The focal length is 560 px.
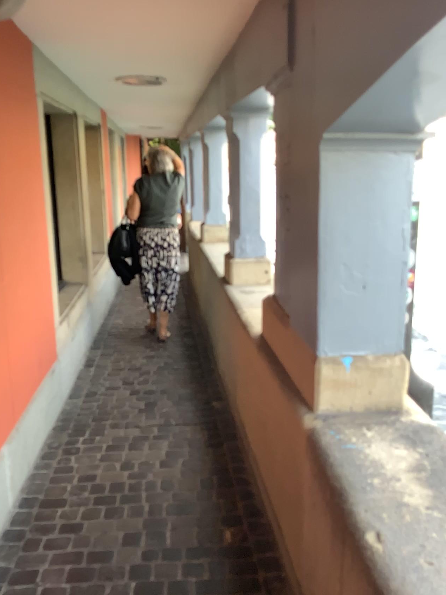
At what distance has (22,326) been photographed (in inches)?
105

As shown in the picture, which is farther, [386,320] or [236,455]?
[236,455]

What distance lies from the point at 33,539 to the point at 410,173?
1946 millimetres

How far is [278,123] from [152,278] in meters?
2.90

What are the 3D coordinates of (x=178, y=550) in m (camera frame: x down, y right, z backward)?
(0.97, -0.17, -2.17)

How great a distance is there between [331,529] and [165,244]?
137 inches

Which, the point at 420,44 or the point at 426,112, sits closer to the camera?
the point at 420,44

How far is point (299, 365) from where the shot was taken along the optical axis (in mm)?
1922

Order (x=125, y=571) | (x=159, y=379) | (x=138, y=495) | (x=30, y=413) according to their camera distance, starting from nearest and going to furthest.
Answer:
(x=125, y=571) → (x=138, y=495) → (x=30, y=413) → (x=159, y=379)

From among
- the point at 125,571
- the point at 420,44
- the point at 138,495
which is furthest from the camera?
the point at 138,495

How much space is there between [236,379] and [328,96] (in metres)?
1.86

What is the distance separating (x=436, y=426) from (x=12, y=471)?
1796mm

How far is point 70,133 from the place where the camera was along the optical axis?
176 inches

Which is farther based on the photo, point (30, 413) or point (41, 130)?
point (41, 130)

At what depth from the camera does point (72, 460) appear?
2787 mm

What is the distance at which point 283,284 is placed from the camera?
198 centimetres

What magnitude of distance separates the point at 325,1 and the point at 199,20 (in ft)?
4.15

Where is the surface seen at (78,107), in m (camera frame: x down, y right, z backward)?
(-1.48, -1.13, -4.30)

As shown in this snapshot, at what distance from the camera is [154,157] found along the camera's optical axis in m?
4.48

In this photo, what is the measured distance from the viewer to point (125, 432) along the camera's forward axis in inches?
123

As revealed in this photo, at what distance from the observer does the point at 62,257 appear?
14.5ft

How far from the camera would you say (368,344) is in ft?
5.84

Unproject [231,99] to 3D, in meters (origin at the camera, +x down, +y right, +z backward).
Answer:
(-1.19, 0.05, -3.34)
